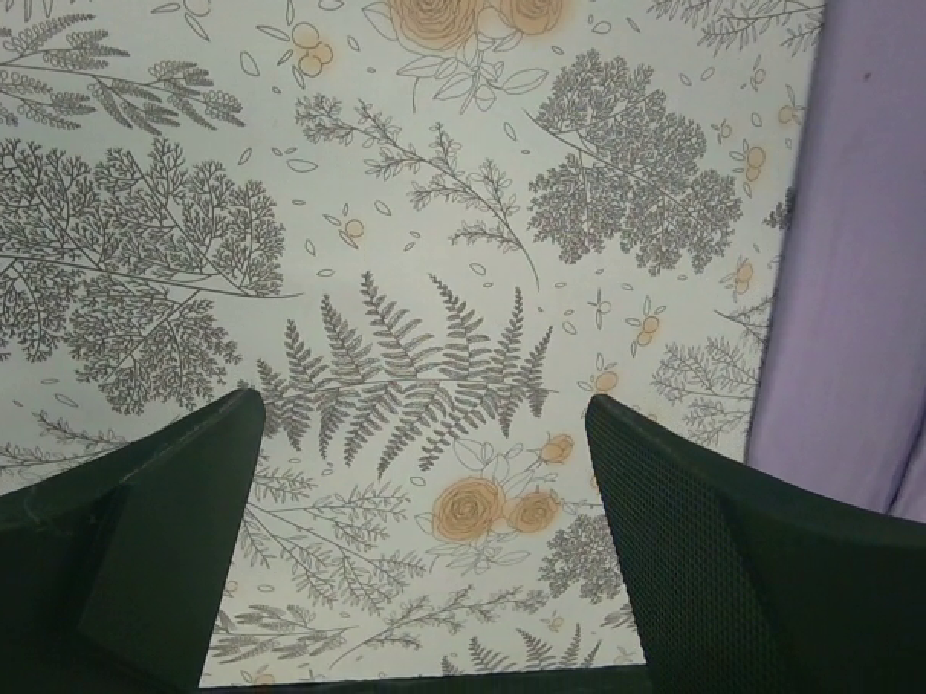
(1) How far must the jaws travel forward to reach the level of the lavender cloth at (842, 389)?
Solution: 13.2 cm
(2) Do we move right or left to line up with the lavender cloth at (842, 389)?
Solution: right
